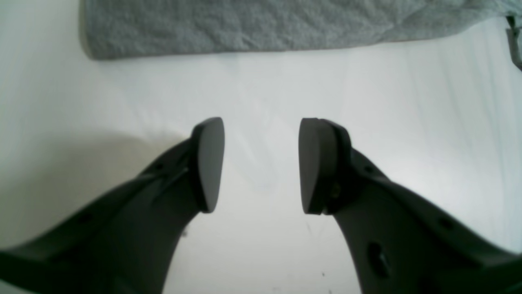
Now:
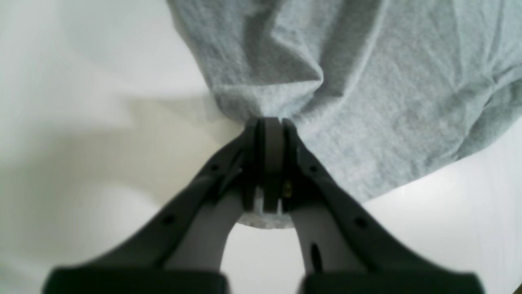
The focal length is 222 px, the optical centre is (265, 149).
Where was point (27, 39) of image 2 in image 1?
out of view
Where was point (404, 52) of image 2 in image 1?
out of view
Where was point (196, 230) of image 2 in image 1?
on the gripper
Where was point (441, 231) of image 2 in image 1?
[379, 149]
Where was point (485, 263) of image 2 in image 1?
[433, 195]
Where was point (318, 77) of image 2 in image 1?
out of view
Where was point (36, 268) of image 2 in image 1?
out of view
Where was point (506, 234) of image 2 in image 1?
[463, 168]
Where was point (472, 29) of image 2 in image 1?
out of view
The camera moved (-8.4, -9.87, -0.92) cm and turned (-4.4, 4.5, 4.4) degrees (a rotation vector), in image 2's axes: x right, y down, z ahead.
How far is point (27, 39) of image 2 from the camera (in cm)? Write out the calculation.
In image 1: out of view, so can't triangulate
Depth ≈ 15.1 cm
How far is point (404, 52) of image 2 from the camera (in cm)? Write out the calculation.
In image 1: out of view, so can't triangulate
Depth ≈ 18.4 cm
